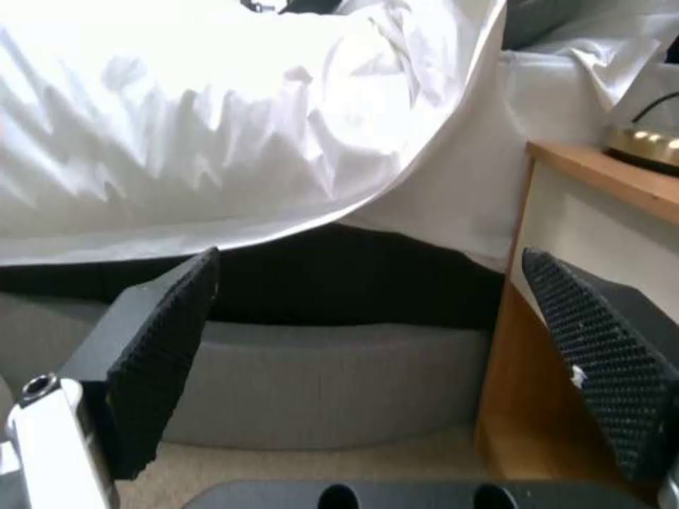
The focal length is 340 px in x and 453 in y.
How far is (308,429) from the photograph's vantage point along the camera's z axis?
63.4 cm

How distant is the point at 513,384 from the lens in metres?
0.599

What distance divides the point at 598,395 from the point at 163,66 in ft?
1.607

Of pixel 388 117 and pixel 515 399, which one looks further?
pixel 515 399

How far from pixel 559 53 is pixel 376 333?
0.414m

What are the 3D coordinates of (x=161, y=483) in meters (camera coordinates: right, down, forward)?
(-0.299, 0.288, 0.569)

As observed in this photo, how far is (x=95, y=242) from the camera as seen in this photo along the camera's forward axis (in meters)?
0.480

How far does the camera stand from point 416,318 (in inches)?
23.80

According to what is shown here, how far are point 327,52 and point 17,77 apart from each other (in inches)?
15.83

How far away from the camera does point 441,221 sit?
49.6 cm

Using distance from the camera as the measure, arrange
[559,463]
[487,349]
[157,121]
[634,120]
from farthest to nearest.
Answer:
[487,349] → [559,463] → [634,120] → [157,121]

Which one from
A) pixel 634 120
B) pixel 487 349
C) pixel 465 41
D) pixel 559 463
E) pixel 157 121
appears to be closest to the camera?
pixel 465 41

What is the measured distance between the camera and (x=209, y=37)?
0.434 metres

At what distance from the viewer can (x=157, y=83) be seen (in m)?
0.425

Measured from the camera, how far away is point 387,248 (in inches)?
21.25

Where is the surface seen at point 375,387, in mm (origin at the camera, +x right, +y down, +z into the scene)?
(64, 180, 621)

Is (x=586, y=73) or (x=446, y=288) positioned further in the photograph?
(x=446, y=288)

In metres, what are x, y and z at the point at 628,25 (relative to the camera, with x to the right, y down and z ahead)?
(0.397, -0.238, 0.470)

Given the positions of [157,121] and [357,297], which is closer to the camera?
[157,121]

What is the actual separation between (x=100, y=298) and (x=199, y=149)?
32.0 centimetres

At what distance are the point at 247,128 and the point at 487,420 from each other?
557 mm

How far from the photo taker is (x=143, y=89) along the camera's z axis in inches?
16.85

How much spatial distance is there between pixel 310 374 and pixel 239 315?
0.141 metres
